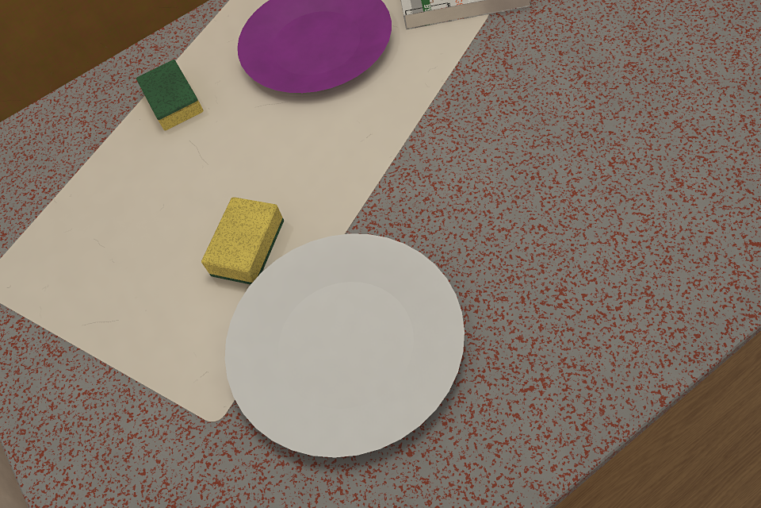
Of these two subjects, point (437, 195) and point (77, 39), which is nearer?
point (437, 195)

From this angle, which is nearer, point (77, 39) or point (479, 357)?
point (479, 357)

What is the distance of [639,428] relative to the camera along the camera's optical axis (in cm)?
73.0

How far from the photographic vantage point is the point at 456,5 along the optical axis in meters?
1.045

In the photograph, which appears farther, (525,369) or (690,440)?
(690,440)

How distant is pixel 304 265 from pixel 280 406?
174 mm

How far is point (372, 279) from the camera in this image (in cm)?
85.4

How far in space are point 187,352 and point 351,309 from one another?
0.198m

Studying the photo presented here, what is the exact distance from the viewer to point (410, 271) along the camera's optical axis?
84.3cm

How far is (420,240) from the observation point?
0.882 metres

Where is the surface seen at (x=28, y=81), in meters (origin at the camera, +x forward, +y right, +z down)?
(1.315, -0.635, -0.311)

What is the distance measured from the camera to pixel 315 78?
1.035 metres

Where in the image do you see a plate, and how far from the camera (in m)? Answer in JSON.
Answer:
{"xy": [312, 42], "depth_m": 1.082}

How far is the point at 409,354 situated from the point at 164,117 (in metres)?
0.499

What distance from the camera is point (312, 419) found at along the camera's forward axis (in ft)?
2.533

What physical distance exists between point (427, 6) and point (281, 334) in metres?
0.530

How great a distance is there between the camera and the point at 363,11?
109.1cm

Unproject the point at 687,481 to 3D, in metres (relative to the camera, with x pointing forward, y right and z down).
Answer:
(1.503, 0.634, 0.469)
